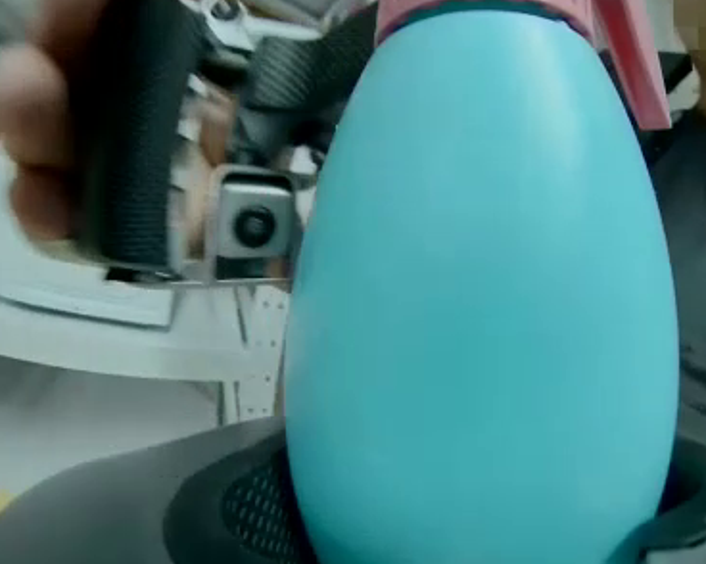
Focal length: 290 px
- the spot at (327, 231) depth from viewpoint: 6.9 centimetres.
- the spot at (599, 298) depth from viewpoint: 3.7 centimetres.
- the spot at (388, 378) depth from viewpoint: 5.2 centimetres.
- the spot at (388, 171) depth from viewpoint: 5.6 centimetres.
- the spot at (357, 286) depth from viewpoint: 5.8 centimetres.
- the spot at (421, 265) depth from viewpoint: 4.9 centimetres.
